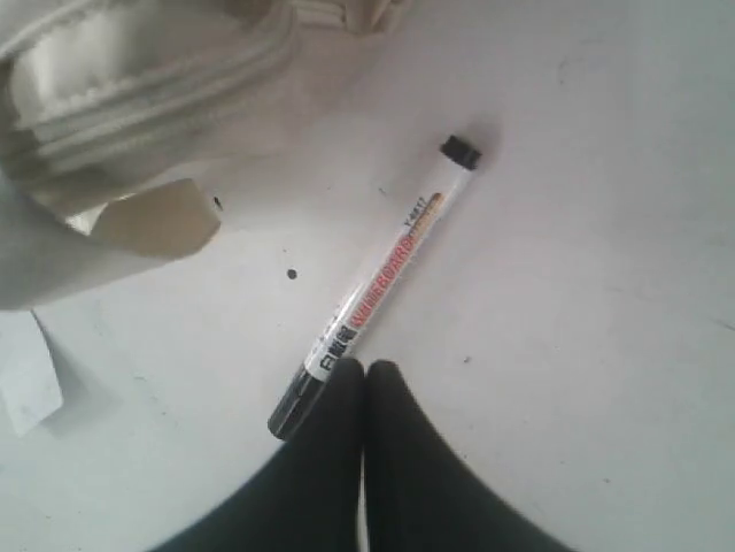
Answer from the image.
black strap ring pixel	Not in view
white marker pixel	x=380, y=283
